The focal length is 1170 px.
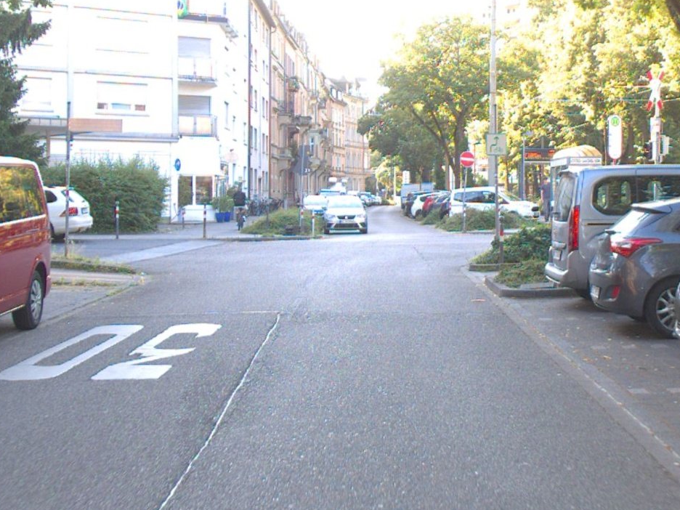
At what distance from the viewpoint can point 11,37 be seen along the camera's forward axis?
39.3 m

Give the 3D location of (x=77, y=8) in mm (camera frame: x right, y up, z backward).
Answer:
(-12303, 11030, -55258)

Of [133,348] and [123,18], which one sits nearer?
[133,348]

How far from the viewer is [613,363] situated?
10.7 meters

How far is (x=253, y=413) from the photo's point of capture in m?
8.47

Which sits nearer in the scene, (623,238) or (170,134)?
(623,238)

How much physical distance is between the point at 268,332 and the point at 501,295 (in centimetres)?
529

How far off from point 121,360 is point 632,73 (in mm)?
53739

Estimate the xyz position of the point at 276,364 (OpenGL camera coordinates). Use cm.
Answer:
(-58, -95, -1083)

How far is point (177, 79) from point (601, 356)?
161ft

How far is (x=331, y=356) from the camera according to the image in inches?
448

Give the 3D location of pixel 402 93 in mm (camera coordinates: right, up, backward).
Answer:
(3541, 8708, -65999)

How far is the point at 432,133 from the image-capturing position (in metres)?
77.7

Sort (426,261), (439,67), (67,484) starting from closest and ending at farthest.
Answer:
1. (67,484)
2. (426,261)
3. (439,67)

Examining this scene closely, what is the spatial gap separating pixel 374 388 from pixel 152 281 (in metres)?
12.0

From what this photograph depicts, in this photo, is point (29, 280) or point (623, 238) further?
point (29, 280)

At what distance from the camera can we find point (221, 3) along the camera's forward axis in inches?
2706

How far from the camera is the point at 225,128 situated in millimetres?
66331

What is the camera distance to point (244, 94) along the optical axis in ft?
257

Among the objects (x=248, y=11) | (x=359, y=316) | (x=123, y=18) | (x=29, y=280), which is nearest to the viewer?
(x=29, y=280)

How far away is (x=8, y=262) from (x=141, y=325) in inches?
74.7

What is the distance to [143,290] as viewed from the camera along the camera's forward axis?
62.5 ft

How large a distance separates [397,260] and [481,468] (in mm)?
18211
